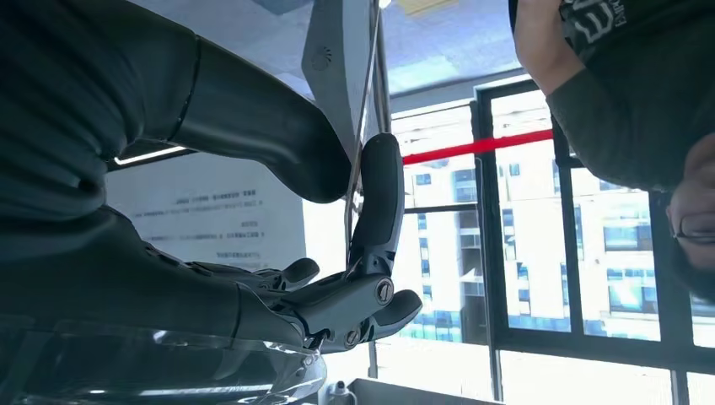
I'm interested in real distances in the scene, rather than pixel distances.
The straight-line distance between the point at <492, 125> and the point at <190, 253> is 3.13 m.
The camera is separated from the point at <176, 250> by 3.66 m.
The actual distance between the point at <400, 267> and the point at <176, 250> is close to 2.28 m.
Measured from the camera, the point at <492, 125> is 3.28 m away.
Along the camera's viewing axis, the point at <190, 253> is 3.58 m out.
The point at <400, 267> has a depth from the camera of 3.72 m.
